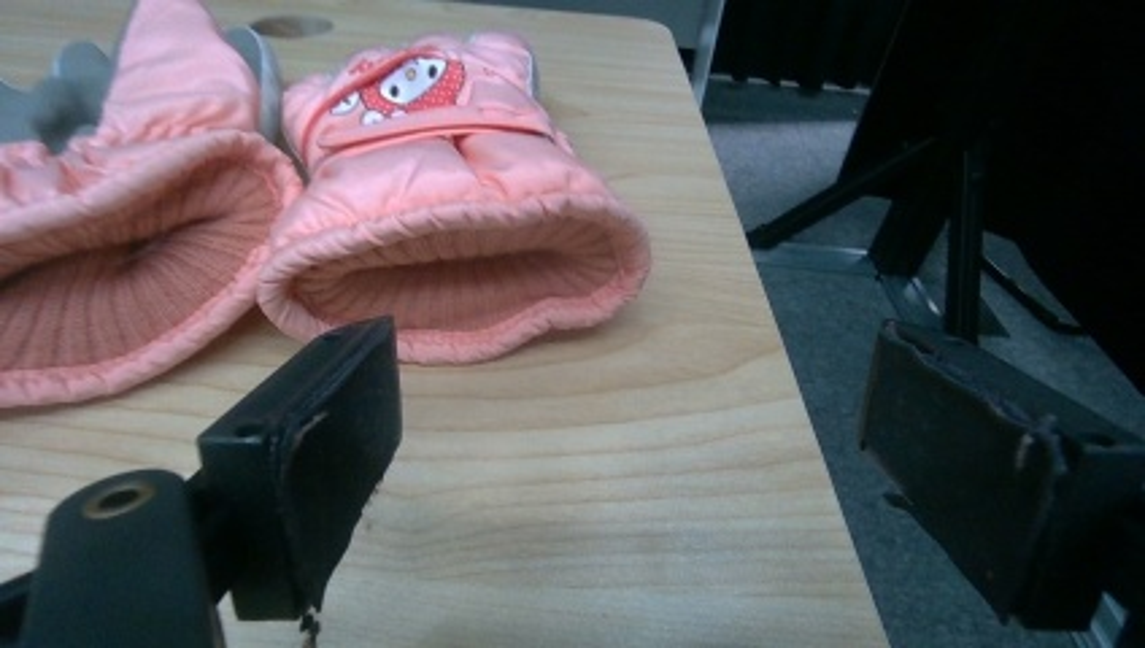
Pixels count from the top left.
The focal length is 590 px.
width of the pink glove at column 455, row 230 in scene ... 8 cm
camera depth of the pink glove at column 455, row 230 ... 14 cm
